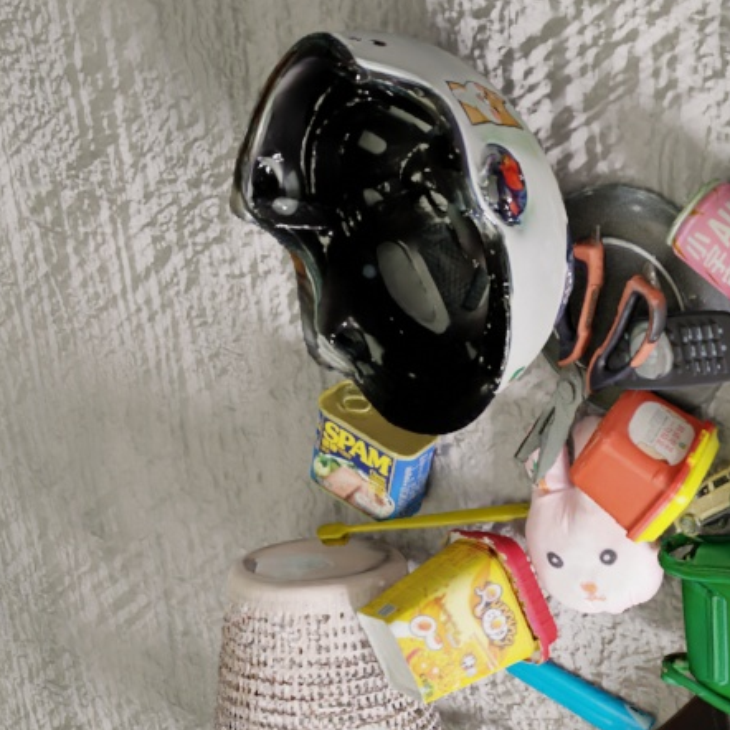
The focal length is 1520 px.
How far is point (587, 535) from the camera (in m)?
1.14
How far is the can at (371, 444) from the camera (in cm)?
125.3
